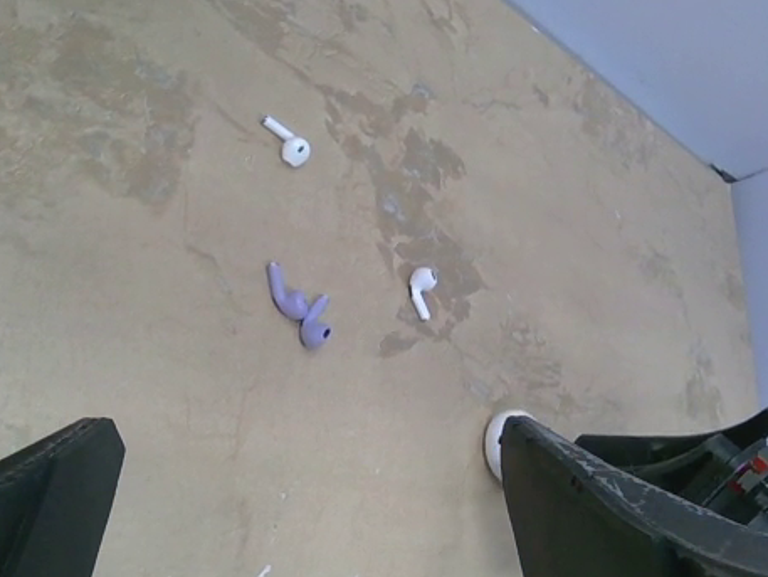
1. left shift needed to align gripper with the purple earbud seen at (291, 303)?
yes
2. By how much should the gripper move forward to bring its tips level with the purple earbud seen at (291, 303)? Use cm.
15.7 cm
